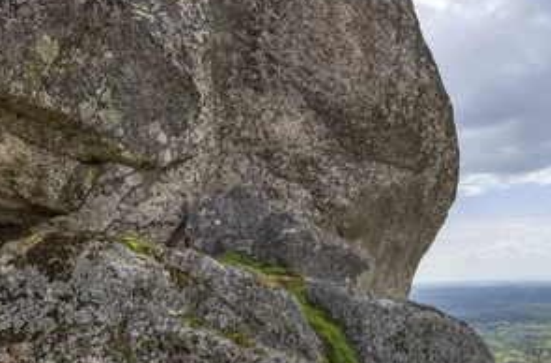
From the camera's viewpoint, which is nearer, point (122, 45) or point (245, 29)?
point (122, 45)

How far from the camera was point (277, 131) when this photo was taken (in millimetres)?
18350

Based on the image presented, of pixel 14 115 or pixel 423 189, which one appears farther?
pixel 423 189

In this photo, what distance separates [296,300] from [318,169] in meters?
7.10

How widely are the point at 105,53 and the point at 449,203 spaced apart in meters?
17.0

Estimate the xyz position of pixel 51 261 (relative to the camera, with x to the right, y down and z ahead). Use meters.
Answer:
(-3.81, 1.38, 10.21)

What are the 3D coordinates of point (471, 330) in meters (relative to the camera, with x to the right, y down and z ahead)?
(5.73, 4.33, 16.56)

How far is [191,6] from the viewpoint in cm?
1288

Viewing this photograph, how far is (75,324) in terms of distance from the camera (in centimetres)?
950

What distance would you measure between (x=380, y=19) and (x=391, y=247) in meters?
8.52

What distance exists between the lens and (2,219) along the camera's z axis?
1119 cm

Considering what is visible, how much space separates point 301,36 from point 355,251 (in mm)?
6782

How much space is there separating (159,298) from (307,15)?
36.2 ft

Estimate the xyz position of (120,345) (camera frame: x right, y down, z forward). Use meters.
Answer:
(-2.50, 2.67, 9.53)

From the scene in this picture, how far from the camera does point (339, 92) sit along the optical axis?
62.5ft

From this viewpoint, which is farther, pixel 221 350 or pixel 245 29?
pixel 245 29

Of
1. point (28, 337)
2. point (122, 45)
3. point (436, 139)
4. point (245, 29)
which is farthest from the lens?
point (436, 139)

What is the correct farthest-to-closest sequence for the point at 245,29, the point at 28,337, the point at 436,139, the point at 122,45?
the point at 436,139, the point at 245,29, the point at 122,45, the point at 28,337

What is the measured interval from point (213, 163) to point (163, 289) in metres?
6.61

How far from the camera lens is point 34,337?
919 cm

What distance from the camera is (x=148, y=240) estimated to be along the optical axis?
1369 cm

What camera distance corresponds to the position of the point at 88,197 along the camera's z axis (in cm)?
1225

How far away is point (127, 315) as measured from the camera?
9.91 m
